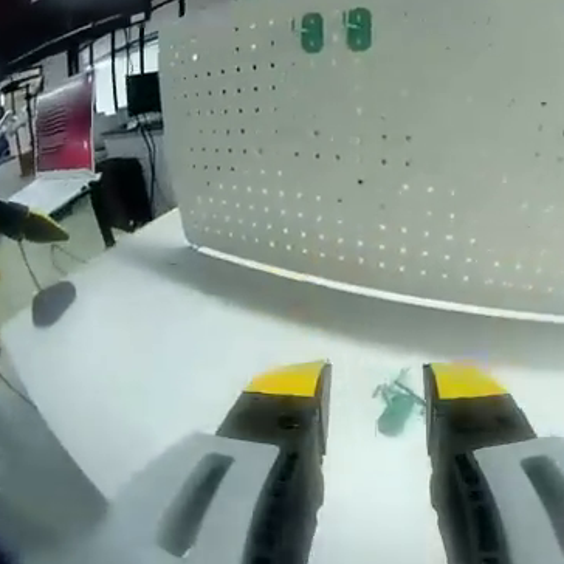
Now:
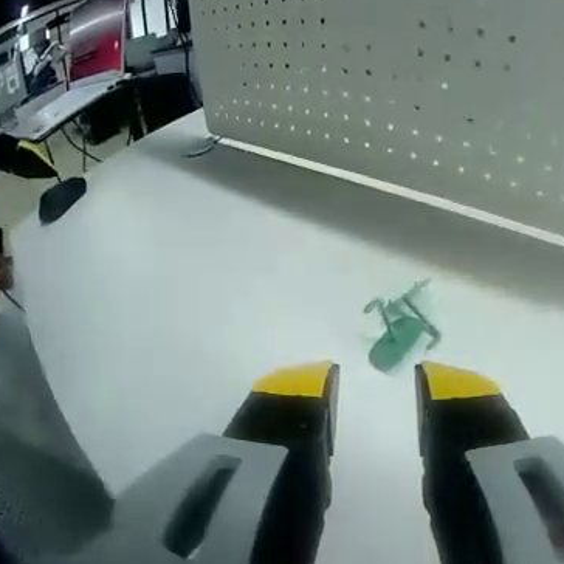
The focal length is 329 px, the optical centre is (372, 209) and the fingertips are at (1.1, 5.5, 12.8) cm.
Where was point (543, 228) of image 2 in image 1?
[499, 295]
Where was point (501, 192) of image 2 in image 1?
[459, 270]
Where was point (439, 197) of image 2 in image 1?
[403, 291]
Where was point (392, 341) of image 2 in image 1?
[392, 413]
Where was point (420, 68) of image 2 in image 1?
[383, 175]
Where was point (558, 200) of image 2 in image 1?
[512, 269]
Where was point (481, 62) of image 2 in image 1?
[435, 166]
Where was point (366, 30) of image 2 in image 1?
[334, 145]
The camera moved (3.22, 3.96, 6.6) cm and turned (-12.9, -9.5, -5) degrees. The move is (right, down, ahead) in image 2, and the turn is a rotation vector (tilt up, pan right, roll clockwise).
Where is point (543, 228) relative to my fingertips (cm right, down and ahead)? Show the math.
In image 1: (499, 295)
Lens distortion: too large to triangulate
Depth by eye: about 29.0 cm
Right of the camera: about 16.6 cm
Down from the camera: about 1.8 cm
From the fingertips = (right, down, depth) - fingertips = (16.6, 1.8, 29.0) - (1.1, 5.5, 12.8) = (15.5, -3.7, 16.2) cm
If I closed now, would that point be between the fingertips? no
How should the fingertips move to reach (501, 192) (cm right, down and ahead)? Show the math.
In image 1: (459, 270)
Lens distortion: too large to triangulate
Depth by eye: about 29.5 cm
Right of the camera: about 12.2 cm
Down from the camera: about -1.6 cm
From the fingertips = (right, down, depth) - fingertips = (12.2, -1.6, 29.5) - (1.1, 5.5, 12.8) = (11.1, -7.1, 16.7) cm
If I closed now, would that point be between the fingertips? no
